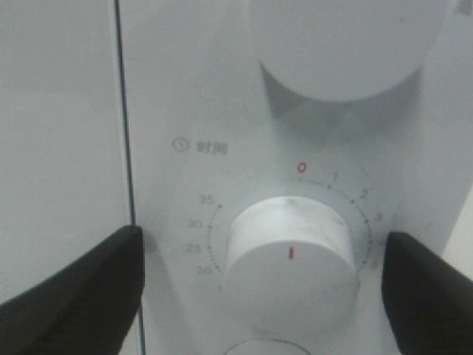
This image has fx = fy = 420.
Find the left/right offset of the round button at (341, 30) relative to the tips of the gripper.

right by 13 mm

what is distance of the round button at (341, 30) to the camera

about 77 mm

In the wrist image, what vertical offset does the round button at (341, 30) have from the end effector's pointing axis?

up by 65 mm

